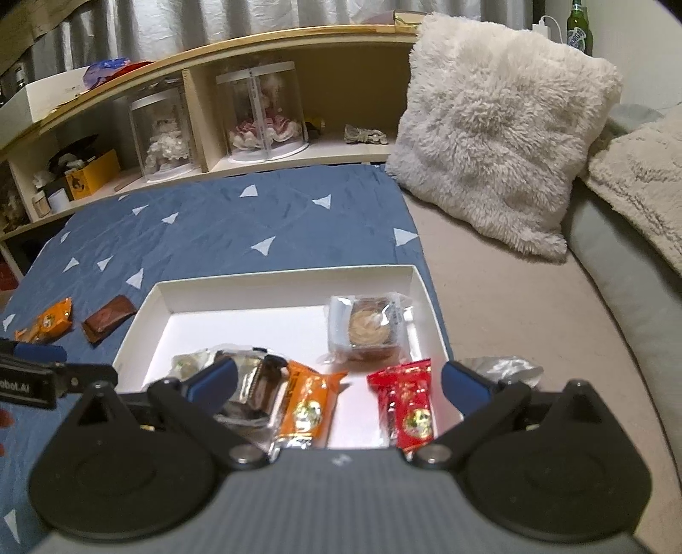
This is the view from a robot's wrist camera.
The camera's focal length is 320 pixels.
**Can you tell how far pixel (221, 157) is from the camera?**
approximately 69.0 centimetres

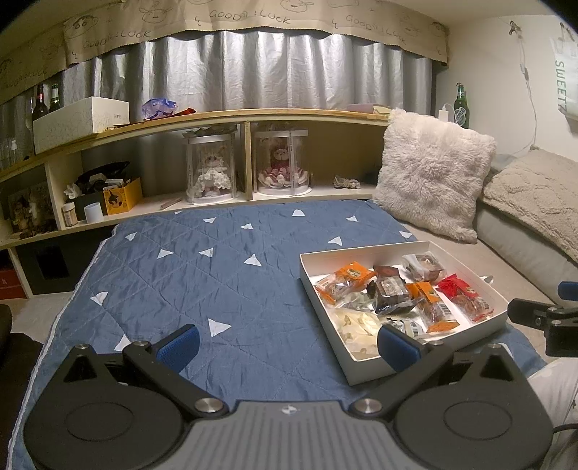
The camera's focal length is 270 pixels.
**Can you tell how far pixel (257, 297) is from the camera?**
approximately 46.7 centimetres

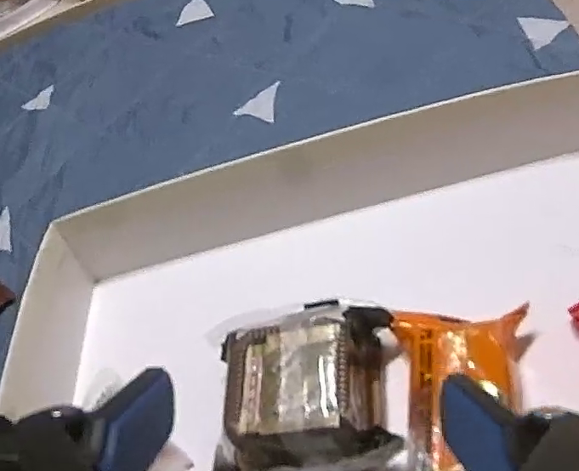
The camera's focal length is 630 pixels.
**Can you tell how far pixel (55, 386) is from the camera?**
approximately 30.5 centimetres

